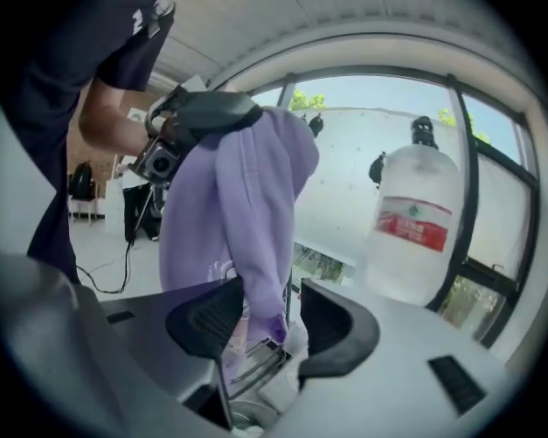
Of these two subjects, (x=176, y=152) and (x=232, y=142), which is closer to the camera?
(x=232, y=142)

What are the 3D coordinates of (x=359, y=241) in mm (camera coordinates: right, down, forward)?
(593, 160, 819)

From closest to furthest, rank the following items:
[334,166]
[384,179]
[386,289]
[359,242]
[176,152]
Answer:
[176,152]
[386,289]
[384,179]
[359,242]
[334,166]

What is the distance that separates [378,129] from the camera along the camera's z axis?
712 millimetres

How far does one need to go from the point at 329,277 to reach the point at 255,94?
2410 mm

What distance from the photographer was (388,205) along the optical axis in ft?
0.934

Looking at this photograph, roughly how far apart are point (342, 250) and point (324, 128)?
1013 millimetres

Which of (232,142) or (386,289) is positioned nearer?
(232,142)

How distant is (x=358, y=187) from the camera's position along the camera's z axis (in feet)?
2.713

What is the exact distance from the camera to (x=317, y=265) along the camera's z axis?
40.14 inches

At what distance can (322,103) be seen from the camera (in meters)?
0.962

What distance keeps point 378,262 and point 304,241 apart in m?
0.785

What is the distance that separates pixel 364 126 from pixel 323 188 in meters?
0.604

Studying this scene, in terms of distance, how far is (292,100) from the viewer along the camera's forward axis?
1.147 meters

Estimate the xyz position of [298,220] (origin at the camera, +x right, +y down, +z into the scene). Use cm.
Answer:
(20.6, 1.5, 110.0)

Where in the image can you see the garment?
(248, 197)

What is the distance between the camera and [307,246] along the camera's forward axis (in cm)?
104.8

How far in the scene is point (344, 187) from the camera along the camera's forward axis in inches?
34.85
